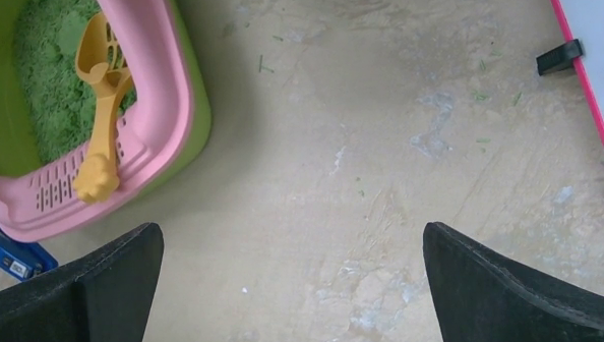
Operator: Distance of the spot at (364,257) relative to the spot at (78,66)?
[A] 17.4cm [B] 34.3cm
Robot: [B]
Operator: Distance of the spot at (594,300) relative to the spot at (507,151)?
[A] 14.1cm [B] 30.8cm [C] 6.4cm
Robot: [B]
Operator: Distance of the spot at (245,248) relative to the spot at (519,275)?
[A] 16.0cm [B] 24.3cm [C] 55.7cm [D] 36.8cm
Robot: [D]
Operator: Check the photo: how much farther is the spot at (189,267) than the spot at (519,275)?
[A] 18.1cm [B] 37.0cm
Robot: [B]
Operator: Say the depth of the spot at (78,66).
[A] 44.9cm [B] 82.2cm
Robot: [A]
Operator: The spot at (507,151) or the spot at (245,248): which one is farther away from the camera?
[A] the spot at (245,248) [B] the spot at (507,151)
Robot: [A]
